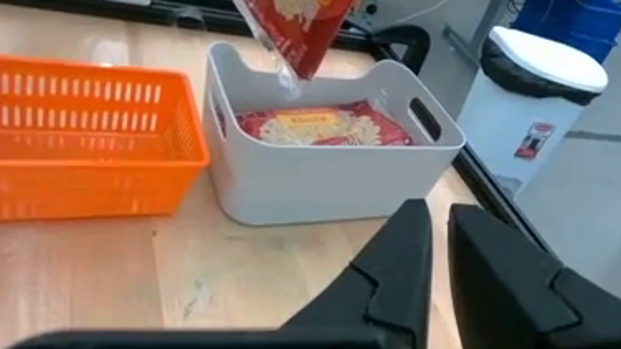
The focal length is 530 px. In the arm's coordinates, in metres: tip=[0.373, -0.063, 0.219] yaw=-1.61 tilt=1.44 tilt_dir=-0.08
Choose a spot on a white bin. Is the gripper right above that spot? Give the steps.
White bin: pixel (332, 166)
Spot straight below the gripper: below the picture
Gap right in the picture ≈ -0.004 m
Gap up in the picture ≈ 0.227 m
Picture right, in the arm's axes = (cos(yaw), sin(yaw)) = (cos(-1.61), sin(-1.61)) = (-0.039, -0.999)
Picture up, in the arm's axes = (-sin(yaw), cos(yaw)) = (0.999, -0.039)
Move = gap right × picture right + gap up × picture up = -0.004 × (-0.039, -0.999) + 0.227 × (0.999, -0.039) = (0.227, -0.005) m
Goal = tip + move = (0.373, -0.063) + (0.227, -0.005) = (0.600, -0.068) m
Distance to move = √(0.227² + (-0.005)²) = 0.227 m
Lined up (within 0.02 m)? 0.227 ≥ 0.02, so no
